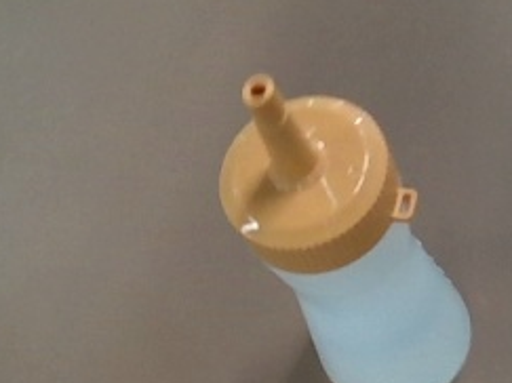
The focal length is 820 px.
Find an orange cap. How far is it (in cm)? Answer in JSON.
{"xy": [308, 184], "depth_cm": 24.9}
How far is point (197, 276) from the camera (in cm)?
42.2
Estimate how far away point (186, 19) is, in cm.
50.4
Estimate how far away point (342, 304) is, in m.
0.287
